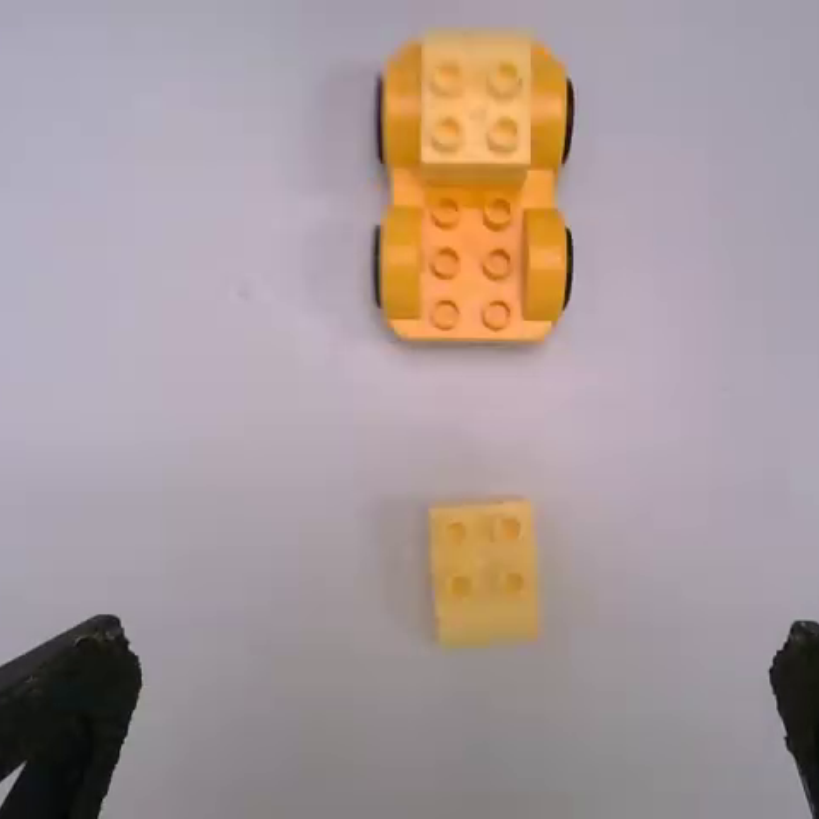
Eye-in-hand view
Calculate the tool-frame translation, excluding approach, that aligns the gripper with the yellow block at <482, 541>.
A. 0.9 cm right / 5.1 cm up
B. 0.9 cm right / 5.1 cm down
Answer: B.
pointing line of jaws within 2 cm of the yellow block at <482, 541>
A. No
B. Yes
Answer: A.
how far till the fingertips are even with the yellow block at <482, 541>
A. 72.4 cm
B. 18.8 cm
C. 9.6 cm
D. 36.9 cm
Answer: C.
